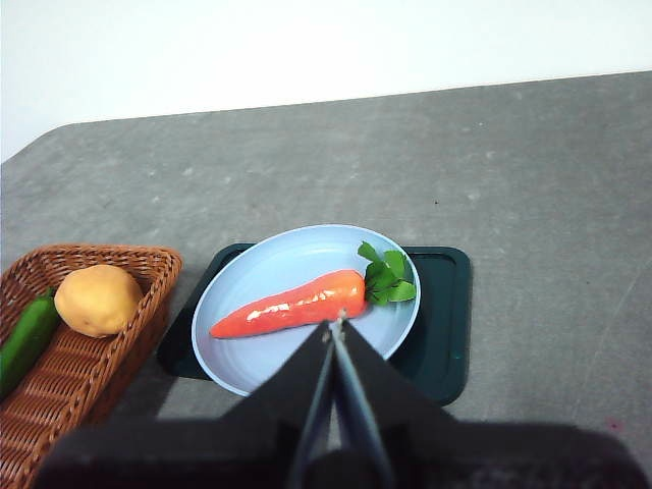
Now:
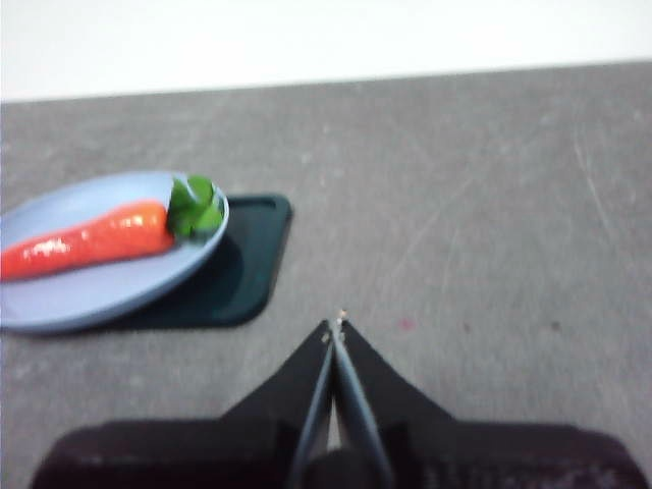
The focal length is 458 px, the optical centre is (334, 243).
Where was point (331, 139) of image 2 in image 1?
[497, 169]
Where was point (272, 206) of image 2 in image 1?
[452, 262]
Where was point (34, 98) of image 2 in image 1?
[198, 110]
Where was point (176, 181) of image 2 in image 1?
[367, 245]
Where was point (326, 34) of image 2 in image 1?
[484, 38]
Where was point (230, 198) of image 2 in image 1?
[409, 251]
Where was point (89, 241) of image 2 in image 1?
[302, 308]
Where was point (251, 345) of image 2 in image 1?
hidden
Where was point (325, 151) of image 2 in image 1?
[493, 186]
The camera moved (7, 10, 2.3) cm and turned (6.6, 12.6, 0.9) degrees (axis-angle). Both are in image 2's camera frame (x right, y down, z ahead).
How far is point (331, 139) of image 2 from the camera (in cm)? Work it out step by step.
Same point in image 1: (497, 169)
Lens distortion: small
Corrected for the turn = (497, 169) rotated by (-6.6, -12.6, -0.9) degrees = (388, 223)
Disparity in y = 223 - 139 = 84 px
Pixels from centre = 223 - 243 = -20 px
Depth = (focal length × move down - pixels from centre × move ahead) / disparity = (458 × 10 - (-20) × 2.3) / 84 = (4580 - (-46)) / 84 = 4626 / 84 = 55.1 cm
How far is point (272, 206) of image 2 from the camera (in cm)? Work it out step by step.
Same point in image 1: (452, 262)
Lens distortion: small
Corrected for the turn = (452, 262) rotated by (-6.6, -12.6, -0.9) degrees = (350, 313)
Disparity in y = 313 - 206 = 107 px
Pixels from centre = 313 - 243 = 70 px
Depth = (focal length × move down - pixels from centre × move ahead) / disparity = (458 × 10 - 70 × 2.3) / 107 = (4580 - 161) / 107 = 4419 / 107 = 41.3 cm
